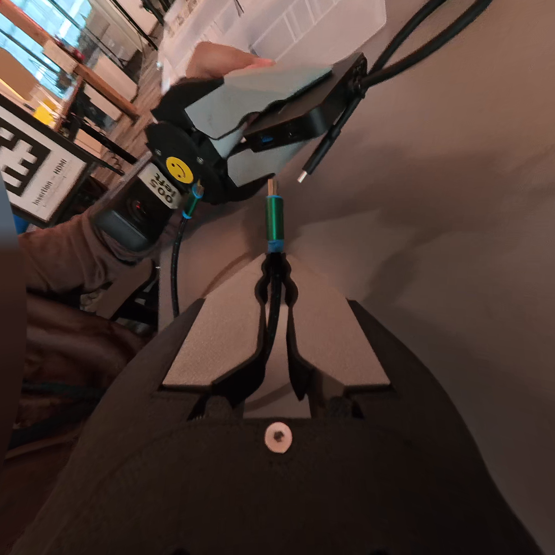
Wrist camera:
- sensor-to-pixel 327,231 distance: 0.213 meters
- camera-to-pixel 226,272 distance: 0.273 meters
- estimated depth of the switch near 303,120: 0.117 meters
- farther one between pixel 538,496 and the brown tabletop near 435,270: the brown tabletop near 435,270
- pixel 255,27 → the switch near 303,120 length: 0.211 meters
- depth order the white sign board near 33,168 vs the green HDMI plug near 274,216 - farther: the white sign board
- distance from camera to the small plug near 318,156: 0.133 meters
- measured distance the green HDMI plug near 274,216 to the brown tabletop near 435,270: 0.113 meters
